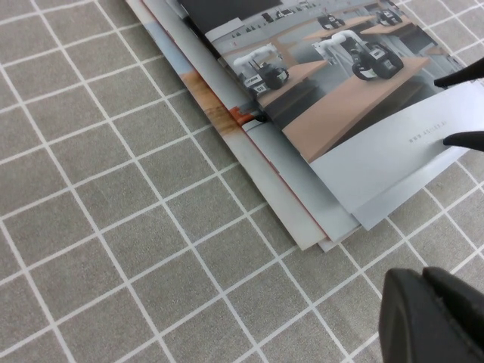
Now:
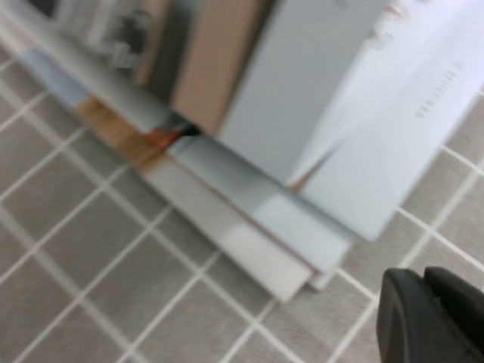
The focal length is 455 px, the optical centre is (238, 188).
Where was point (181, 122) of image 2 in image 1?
[256, 110]
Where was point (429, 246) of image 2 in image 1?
[401, 249]
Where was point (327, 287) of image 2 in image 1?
[330, 252]
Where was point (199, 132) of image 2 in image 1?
[266, 121]
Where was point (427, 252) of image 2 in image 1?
[400, 253]
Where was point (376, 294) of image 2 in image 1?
[362, 268]
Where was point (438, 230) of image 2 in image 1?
[409, 240]
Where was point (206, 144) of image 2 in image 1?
[269, 130]
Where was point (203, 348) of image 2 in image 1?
[239, 261]
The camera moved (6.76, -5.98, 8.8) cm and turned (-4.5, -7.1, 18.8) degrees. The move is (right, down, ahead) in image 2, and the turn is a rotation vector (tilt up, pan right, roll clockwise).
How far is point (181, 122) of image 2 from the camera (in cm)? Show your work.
In image 1: (256, 110)
Lens distortion: small
With the camera's turn undone = (256, 110) rotated by (4.5, 7.1, -18.8) degrees = (280, 61)
Shift in x = 280 - 181 = 99 px
Pixels from centre = 280 - 238 = 42 px
Depth = (focal length * move right - pixels from centre * move ahead) / shift = (455 * 6.76 - 42 * 8.8) / 99 = (3075.8 - 369.6) / 99 = 2706.2 / 99 = 27.3 cm
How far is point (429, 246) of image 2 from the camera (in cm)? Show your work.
In image 1: (401, 249)
Lens distortion: small
With the camera's turn undone = (401, 249) rotated by (4.5, 7.1, -18.8) degrees = (472, 148)
Shift in y = 148 - 246 = -98 px
Pixels from centre = 148 - 188 = -40 px
Depth = (focal length * move down - pixels from centre * move ahead) / shift = (455 * (-5.98) - (-40) * 8.8) / (-98) = (-2720.9 - (-352)) / (-98) = -2368.9 / (-98) = 24.2 cm
